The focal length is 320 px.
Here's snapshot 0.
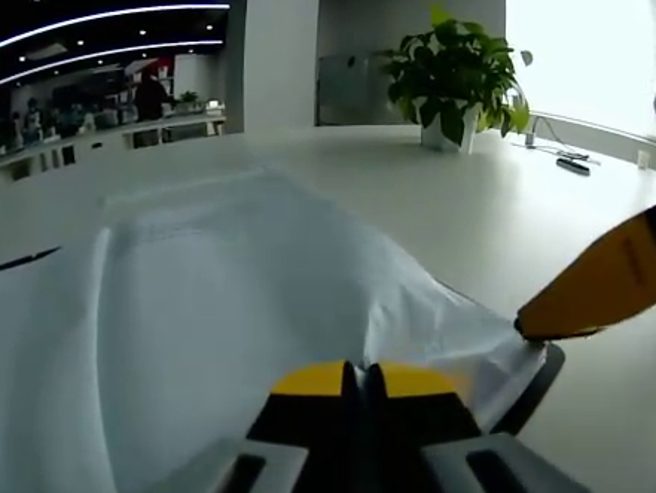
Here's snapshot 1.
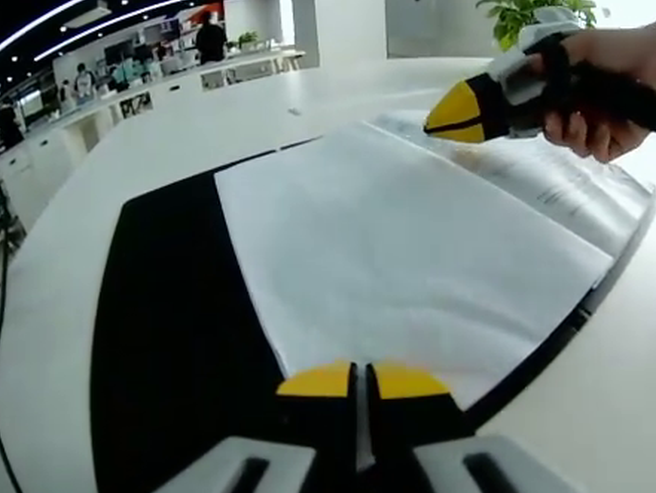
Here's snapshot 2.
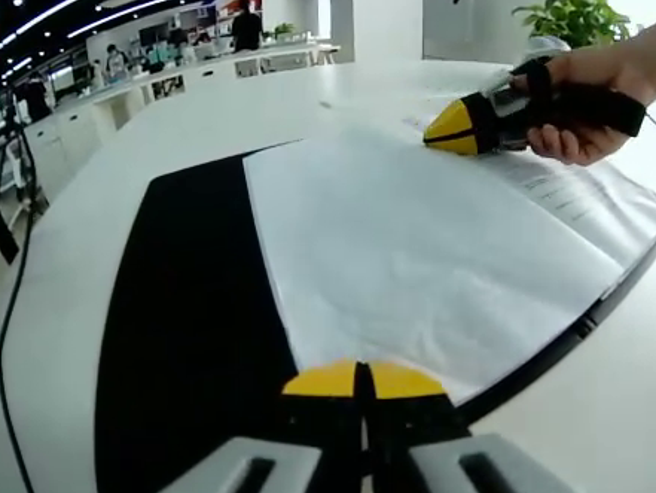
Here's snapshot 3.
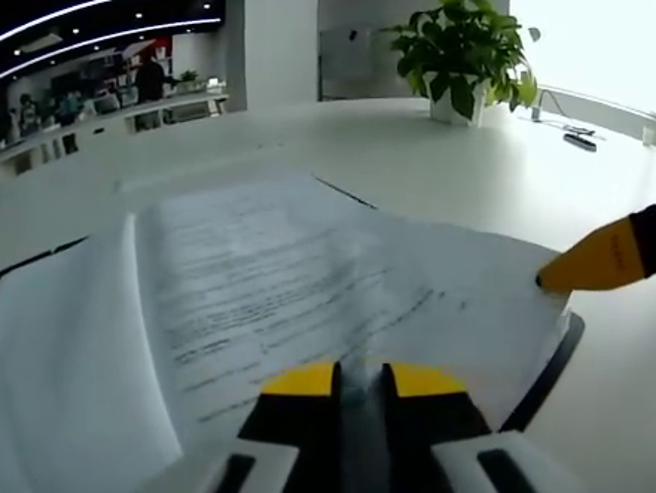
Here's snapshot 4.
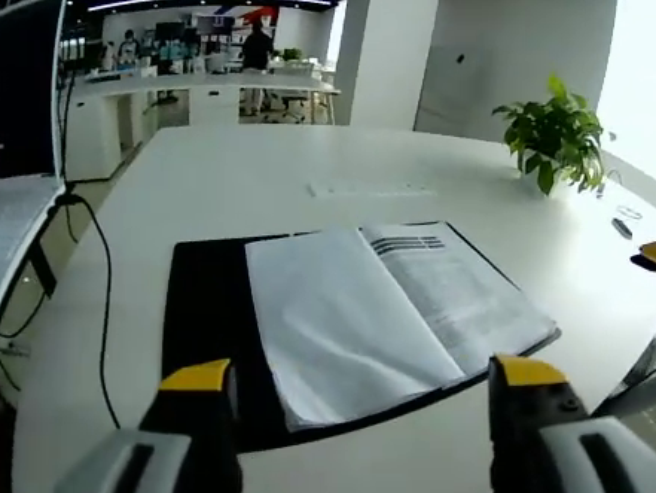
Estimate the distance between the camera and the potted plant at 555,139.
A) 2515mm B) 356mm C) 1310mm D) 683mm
D) 683mm
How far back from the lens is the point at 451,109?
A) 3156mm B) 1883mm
A) 3156mm
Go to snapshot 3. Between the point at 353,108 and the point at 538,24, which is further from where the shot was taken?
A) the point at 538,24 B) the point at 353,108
A) the point at 538,24
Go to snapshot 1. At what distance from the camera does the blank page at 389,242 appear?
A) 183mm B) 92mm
A) 183mm
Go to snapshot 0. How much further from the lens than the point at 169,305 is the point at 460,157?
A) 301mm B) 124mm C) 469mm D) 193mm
C) 469mm
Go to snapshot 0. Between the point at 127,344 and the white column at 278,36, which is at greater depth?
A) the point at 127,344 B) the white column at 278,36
B) the white column at 278,36
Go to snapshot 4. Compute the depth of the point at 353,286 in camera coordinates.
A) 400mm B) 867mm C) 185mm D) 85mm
A) 400mm
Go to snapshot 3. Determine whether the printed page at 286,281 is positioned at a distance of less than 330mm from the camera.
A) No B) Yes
B) Yes
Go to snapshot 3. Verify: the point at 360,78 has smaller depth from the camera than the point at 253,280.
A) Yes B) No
B) No
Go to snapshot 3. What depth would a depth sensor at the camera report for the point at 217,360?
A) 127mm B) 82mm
A) 127mm
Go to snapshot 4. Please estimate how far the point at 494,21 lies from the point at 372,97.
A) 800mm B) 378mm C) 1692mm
C) 1692mm
